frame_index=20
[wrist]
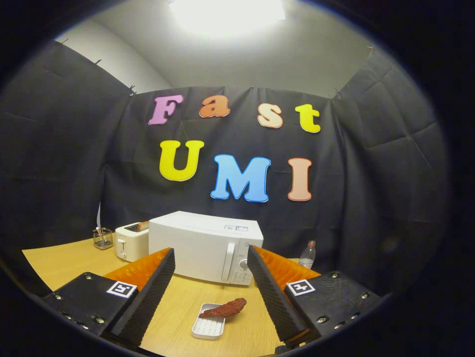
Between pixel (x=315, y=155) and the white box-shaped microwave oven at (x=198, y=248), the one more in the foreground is the white box-shaped microwave oven at (x=198, y=248).
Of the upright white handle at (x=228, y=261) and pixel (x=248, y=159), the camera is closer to the upright white handle at (x=228, y=261).
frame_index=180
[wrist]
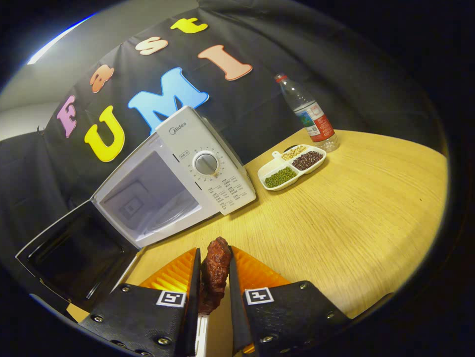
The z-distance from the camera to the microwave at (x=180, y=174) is 288 mm.
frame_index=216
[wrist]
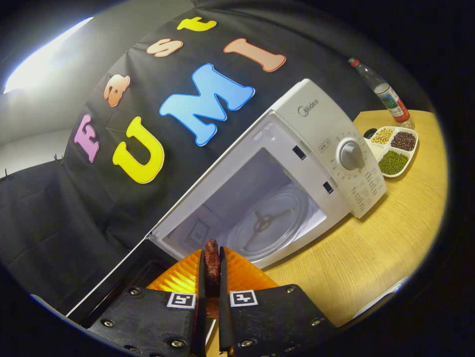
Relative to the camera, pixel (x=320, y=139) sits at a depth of 178 mm.
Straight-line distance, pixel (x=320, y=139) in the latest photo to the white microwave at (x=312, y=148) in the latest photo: 18 mm.
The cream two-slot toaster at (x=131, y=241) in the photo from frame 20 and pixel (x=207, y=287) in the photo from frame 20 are 352 mm apart.
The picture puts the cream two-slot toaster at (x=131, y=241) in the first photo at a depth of 483 mm.
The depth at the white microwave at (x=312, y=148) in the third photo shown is 183 mm.
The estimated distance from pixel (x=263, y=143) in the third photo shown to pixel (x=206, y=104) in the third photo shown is 529 mm.
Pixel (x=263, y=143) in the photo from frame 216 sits 184 mm from the camera.
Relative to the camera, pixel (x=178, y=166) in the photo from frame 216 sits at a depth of 670 mm.
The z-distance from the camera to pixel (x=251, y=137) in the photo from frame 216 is 185 mm.
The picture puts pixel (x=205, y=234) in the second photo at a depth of 318 mm.
